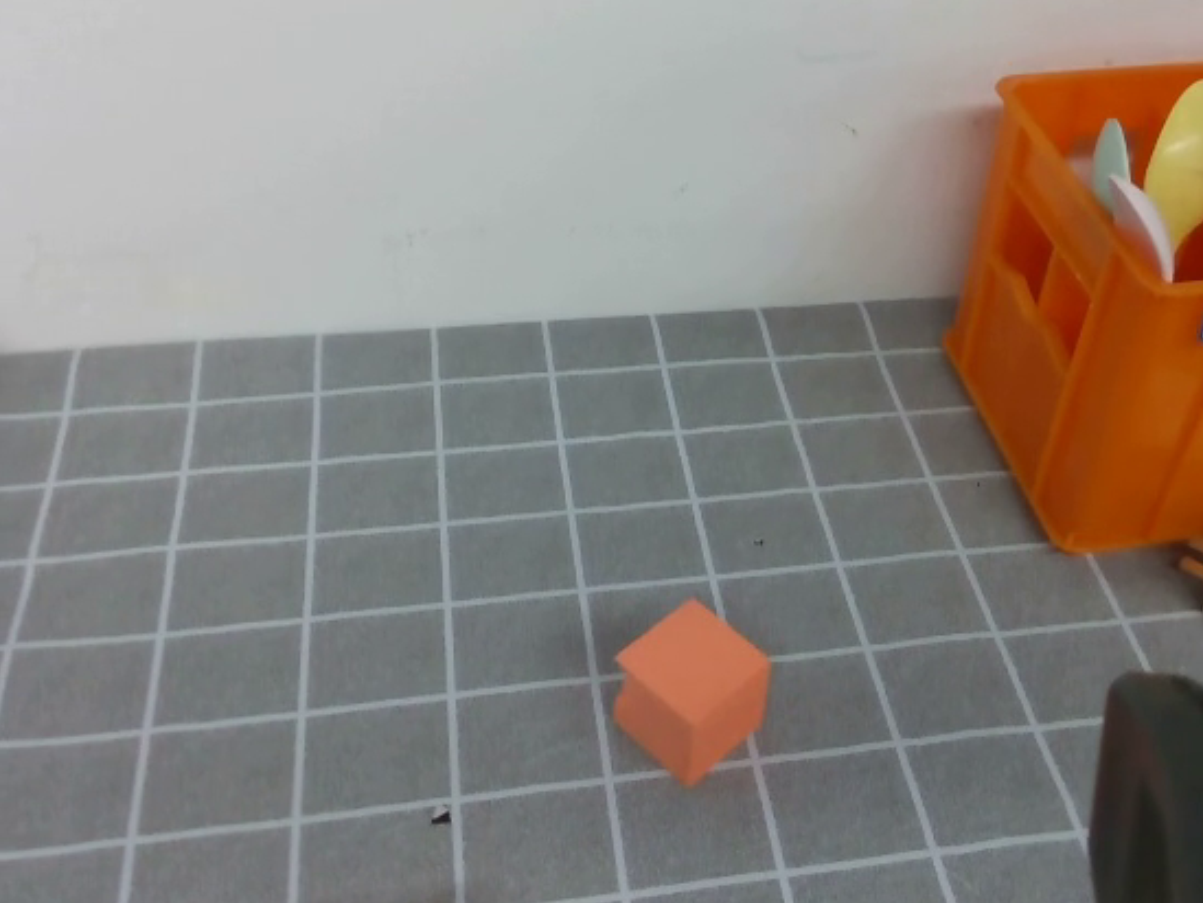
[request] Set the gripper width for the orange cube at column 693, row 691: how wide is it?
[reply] 0.050 m.
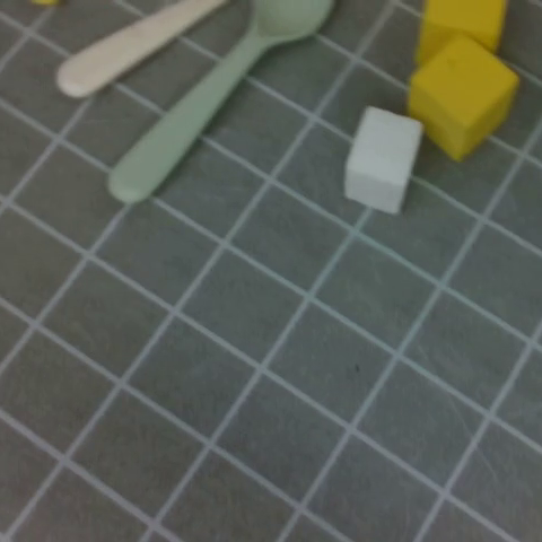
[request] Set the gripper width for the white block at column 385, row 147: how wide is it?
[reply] 0.027 m.
